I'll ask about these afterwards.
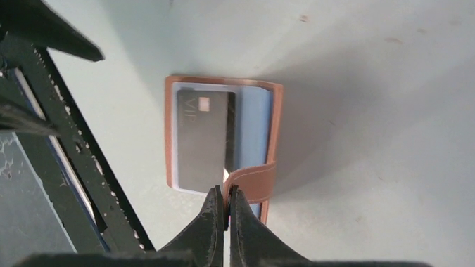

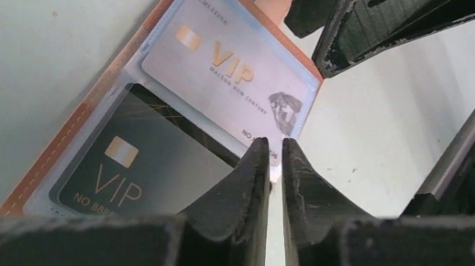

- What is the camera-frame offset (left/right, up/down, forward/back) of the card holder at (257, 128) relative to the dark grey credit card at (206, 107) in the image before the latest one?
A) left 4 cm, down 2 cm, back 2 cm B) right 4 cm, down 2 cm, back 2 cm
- B
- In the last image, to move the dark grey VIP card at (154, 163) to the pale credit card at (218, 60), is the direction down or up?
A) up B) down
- A
